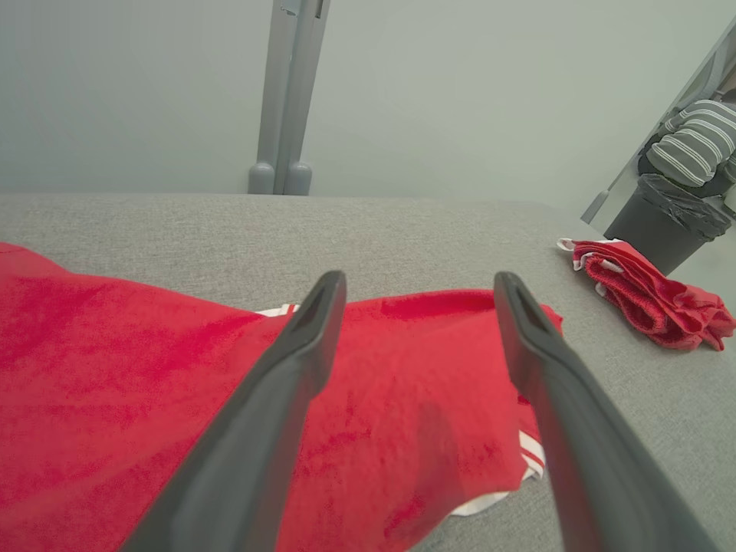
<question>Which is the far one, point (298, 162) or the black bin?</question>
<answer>the black bin</answer>
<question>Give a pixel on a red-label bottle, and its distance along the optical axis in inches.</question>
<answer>The camera can't see the red-label bottle from here.</answer>
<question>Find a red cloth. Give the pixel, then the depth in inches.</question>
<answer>(71, 368), 6.9 inches</answer>
